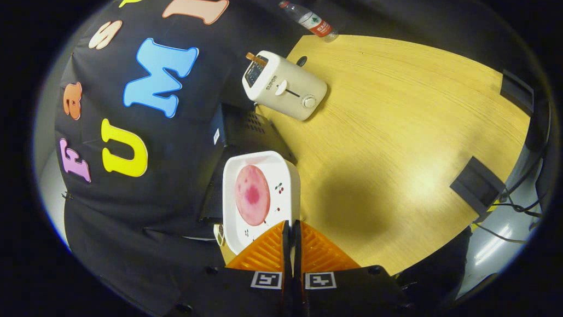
Query: Give me the range from the camera to the surface at x=210, y=211. (Unit: millimeters) Reply in plain English.
Result: That's 432 mm.
Query: Tell me if the white toaster near x=284, y=87 is farther away than the surface at x=320, y=137. Yes or no?
Result: no
Query: Which one's nearer, the black toaster oven near x=241, y=136 or the surface at x=222, y=51? Reply in plain English.
Result: The black toaster oven near x=241, y=136 is closer.
Query: Could you tell me how far apart the white toaster near x=284, y=87 and the black toaster oven near x=241, y=136 really are? (Unit: millimeters) Reply in plain English.
Result: Close to 149 mm.
Query: The surface at x=413, y=123 closer than the surface at x=209, y=129? Yes or no?
Result: yes
Query: Range to the surface at x=305, y=125? (Unit: millimeters) Reply in plain English.
Result: 467 mm or so.
Query: What depth does the camera see the surface at x=428, y=174 at? (Unit: millimeters) Reply in plain English.
Result: 179 mm, roughly.
